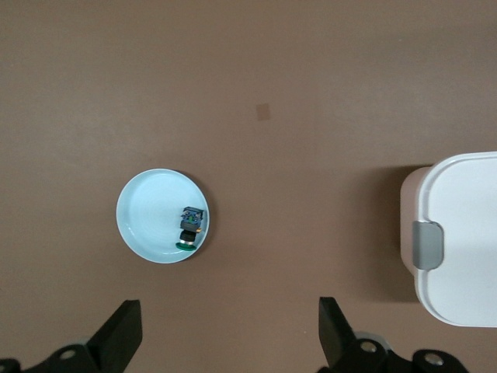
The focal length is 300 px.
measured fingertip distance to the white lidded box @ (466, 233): 0.37 meters
